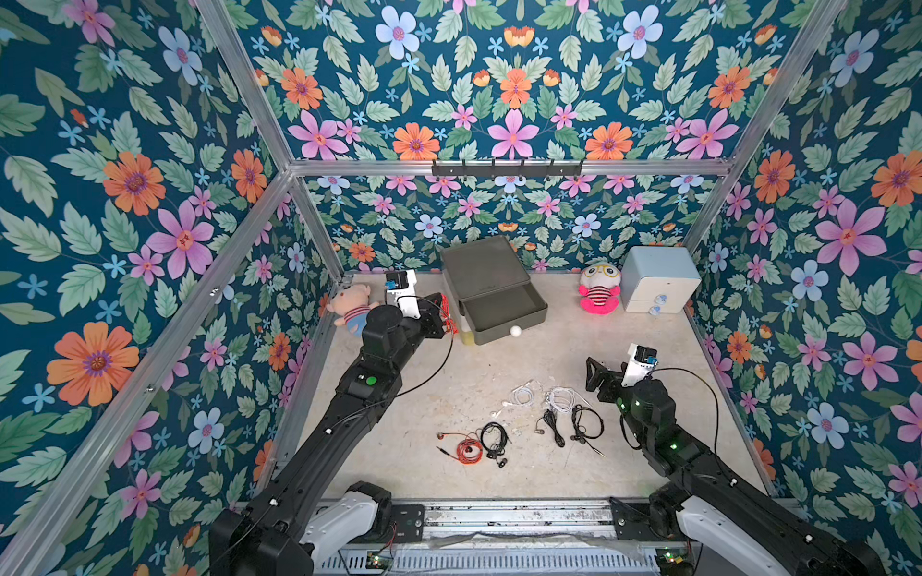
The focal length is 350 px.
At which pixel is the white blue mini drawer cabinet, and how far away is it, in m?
(654, 280), 1.006 m
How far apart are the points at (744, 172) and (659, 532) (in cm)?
90.8
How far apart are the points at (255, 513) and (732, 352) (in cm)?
112.4
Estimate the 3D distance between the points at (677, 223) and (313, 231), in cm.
114.3
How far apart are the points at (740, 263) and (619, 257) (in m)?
0.357
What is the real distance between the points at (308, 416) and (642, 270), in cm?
100.0
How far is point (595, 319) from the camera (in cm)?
110.4
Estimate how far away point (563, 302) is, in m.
1.153
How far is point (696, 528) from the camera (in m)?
0.604
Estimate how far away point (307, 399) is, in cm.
95.8
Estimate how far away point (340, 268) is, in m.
1.259
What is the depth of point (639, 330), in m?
1.082
